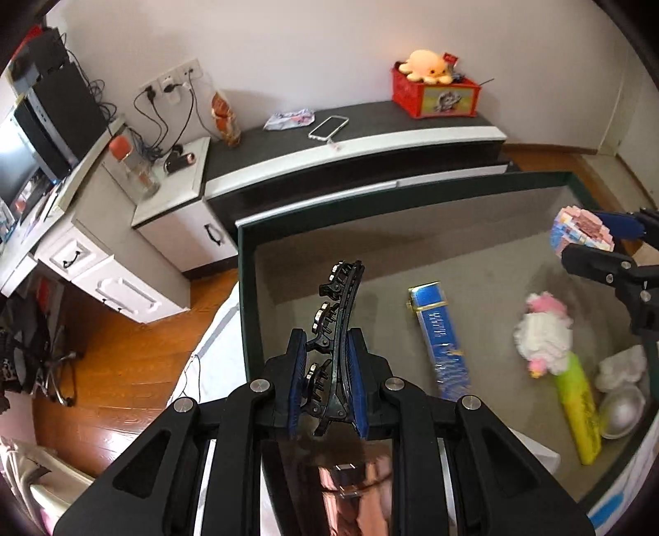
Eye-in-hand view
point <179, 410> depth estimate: 0.06 metres
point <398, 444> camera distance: 0.06 metres
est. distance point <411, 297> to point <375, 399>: 0.08 metres
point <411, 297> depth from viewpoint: 0.14 metres
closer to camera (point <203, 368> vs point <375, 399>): Point <375, 399>
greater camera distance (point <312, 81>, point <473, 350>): Point <312, 81>
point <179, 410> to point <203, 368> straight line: 0.10 metres
